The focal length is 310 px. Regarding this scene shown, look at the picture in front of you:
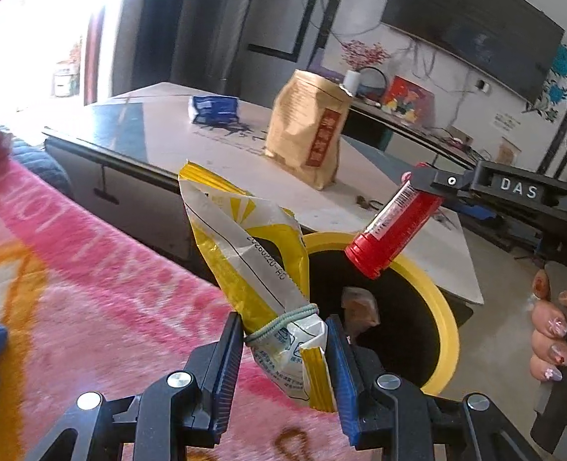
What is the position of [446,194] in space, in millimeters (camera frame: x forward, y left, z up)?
(182, -108, 25)

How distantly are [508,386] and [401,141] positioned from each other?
1487 mm

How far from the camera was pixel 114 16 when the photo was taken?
1159 mm

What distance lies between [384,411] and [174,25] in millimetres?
2119

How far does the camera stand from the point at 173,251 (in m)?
0.792

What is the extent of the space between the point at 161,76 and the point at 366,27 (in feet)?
4.698

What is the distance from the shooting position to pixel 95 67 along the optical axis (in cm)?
138.4

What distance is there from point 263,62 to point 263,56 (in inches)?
2.11

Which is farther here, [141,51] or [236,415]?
[141,51]

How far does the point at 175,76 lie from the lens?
5.986 feet

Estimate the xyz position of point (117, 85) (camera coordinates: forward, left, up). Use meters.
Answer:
(1.420, 0.943, 0.845)

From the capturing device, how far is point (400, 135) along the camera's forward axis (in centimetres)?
171.5

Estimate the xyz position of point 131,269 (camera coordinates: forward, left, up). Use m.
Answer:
(0.244, 0.134, -0.033)

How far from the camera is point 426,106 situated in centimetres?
188.1

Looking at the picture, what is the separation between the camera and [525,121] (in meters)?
1.612

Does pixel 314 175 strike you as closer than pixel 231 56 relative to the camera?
Yes

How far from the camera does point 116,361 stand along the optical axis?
177 millimetres

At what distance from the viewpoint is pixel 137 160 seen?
653mm

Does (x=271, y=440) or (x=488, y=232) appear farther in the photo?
(x=488, y=232)

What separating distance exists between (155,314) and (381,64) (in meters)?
2.188

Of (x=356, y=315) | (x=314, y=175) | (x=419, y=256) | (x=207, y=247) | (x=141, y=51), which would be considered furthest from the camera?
(x=141, y=51)

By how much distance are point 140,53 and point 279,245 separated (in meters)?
1.864

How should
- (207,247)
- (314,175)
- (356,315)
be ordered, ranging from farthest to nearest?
(314,175) → (356,315) → (207,247)
